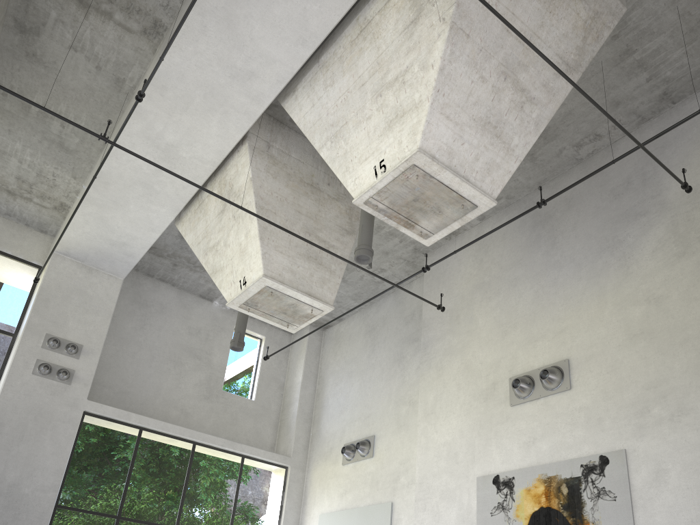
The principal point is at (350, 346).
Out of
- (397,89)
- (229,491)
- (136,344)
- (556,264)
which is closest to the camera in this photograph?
(397,89)

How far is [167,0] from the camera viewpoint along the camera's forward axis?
7655 mm

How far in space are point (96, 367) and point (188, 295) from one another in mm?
3255

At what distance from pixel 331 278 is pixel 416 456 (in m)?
3.47

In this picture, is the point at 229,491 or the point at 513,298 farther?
the point at 229,491

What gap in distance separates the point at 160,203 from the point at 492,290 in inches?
228

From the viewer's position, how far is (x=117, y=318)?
13.0 m

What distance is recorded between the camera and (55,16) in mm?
8009

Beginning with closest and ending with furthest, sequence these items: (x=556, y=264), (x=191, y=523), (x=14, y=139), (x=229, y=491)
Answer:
(x=556, y=264)
(x=14, y=139)
(x=191, y=523)
(x=229, y=491)

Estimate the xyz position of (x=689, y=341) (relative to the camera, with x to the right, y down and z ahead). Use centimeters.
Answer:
(399, -5, 705)

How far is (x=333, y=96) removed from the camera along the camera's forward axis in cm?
723

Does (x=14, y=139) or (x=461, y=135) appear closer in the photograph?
(x=461, y=135)

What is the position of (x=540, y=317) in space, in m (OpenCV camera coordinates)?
(2.87, -0.43, 9.05)

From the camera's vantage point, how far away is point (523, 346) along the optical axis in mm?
9109

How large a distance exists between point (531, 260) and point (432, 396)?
2.80 meters

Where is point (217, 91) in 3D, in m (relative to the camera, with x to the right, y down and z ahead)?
(-1.76, -3.37, 7.94)

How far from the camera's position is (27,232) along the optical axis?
12.4 metres

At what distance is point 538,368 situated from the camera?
8.71 m

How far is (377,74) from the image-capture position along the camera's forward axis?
661cm

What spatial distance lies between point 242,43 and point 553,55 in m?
3.62

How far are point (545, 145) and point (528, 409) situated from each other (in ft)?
13.3

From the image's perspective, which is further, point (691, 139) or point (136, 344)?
point (136, 344)

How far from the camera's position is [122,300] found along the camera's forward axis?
43.2 feet
